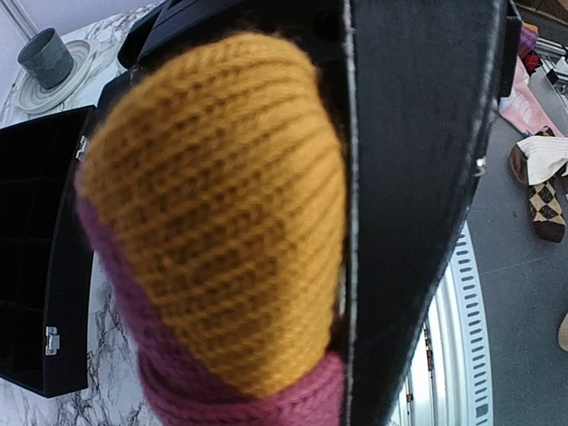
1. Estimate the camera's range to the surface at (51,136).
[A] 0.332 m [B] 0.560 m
A
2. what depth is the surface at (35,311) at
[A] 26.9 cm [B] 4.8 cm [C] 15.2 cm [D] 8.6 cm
A
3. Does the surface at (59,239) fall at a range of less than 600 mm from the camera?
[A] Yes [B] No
A
